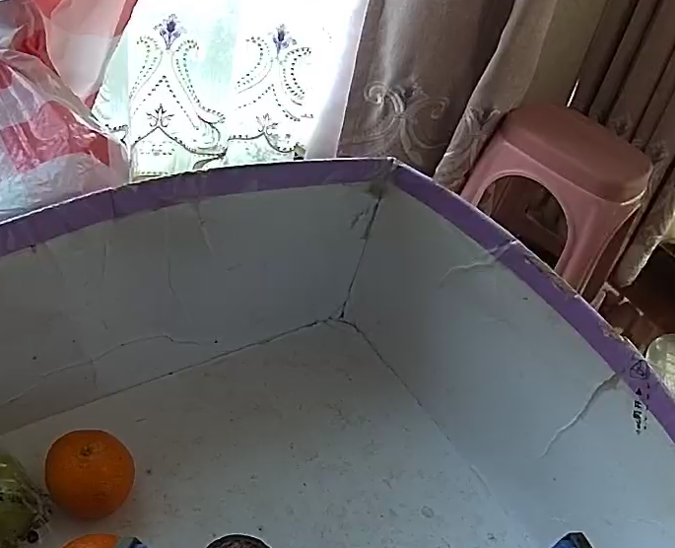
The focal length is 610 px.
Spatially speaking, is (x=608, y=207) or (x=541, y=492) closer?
(x=541, y=492)

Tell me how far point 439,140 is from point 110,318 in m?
0.94

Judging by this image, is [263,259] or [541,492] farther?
[263,259]

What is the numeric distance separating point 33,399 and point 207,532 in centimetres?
11.0

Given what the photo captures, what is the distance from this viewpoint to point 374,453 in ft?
1.00

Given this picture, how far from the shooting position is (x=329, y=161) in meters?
0.29

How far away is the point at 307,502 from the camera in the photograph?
0.905 feet

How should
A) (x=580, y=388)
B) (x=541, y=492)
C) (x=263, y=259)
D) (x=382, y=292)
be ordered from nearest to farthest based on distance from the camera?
(x=580, y=388)
(x=541, y=492)
(x=263, y=259)
(x=382, y=292)

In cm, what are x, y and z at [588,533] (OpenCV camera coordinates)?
(12.2, 12.1, 25.5)

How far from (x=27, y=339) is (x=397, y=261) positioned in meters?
0.19

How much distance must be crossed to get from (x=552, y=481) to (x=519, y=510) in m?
0.03

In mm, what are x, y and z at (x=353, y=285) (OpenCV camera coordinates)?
(9, 7, 361)

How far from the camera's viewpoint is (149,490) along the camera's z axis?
264mm

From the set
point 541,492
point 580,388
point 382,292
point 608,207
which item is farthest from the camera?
point 608,207

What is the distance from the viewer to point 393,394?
0.34 meters

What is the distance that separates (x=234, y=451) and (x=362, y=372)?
92 mm

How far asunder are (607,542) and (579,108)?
1367 mm

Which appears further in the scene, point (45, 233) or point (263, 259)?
point (263, 259)

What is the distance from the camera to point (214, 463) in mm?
282

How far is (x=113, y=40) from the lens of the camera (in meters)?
0.43

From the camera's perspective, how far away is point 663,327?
142.1 cm

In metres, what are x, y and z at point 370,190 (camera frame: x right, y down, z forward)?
(0.017, -0.044, 0.314)

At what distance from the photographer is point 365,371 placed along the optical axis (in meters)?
0.35
